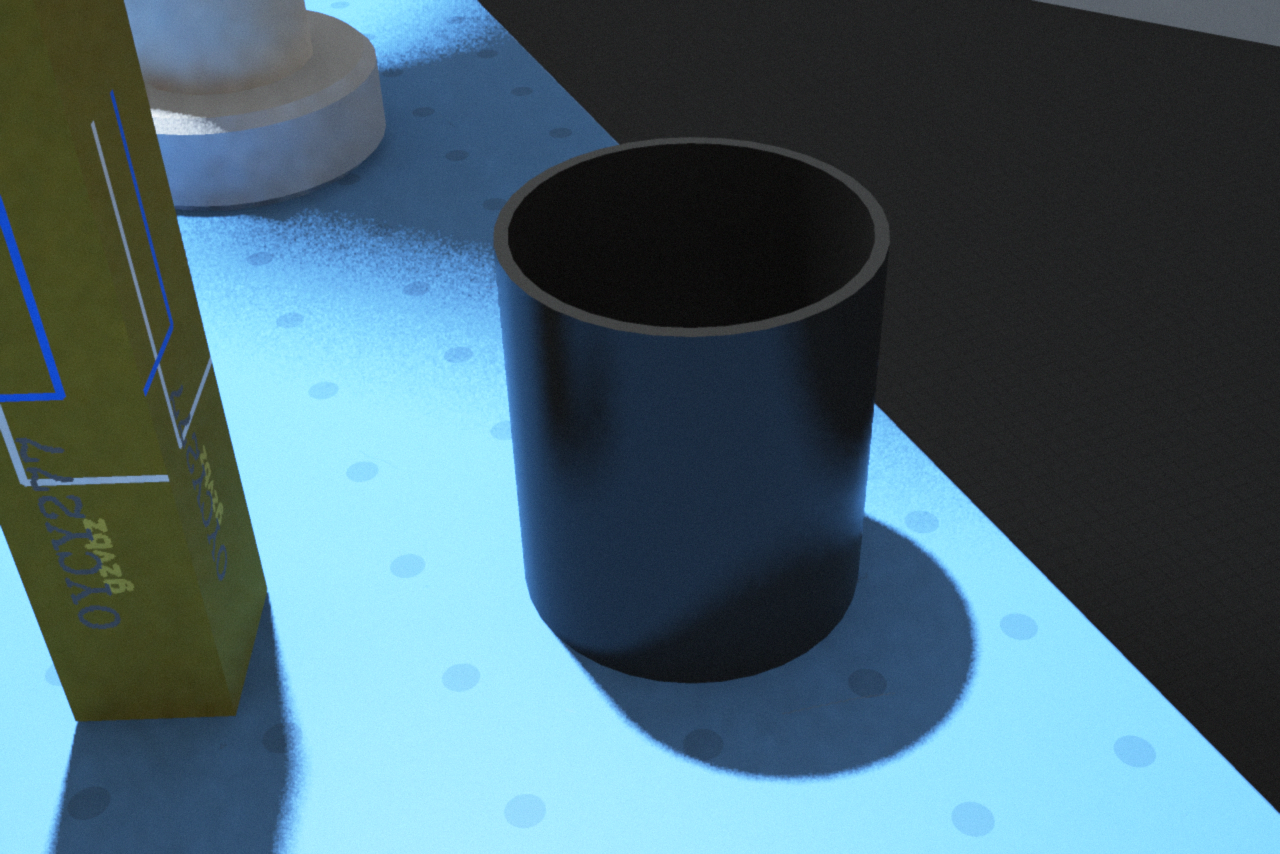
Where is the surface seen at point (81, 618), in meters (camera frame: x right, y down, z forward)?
(-0.117, 0.040, 0.305)

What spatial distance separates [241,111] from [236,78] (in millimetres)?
17

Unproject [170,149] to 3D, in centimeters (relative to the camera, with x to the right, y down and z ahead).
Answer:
(-15.8, -9.4, 49.2)

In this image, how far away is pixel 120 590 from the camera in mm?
300

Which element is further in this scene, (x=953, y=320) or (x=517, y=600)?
(x=953, y=320)

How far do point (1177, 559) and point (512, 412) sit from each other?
134.9 centimetres

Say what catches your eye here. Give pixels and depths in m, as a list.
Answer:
- mug (691, 432): 0.286 m

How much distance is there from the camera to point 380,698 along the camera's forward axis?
1.077 ft

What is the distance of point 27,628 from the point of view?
0.35m

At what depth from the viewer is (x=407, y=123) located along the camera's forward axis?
22.09 inches

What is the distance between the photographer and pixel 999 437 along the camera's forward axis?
5.557ft

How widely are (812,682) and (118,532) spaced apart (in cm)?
15.2

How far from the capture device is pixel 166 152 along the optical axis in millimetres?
493

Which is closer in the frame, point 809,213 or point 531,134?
point 809,213

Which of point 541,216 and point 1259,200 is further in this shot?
point 1259,200

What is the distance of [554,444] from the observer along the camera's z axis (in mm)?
303

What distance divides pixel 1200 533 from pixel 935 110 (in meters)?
1.04

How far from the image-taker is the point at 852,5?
2742mm
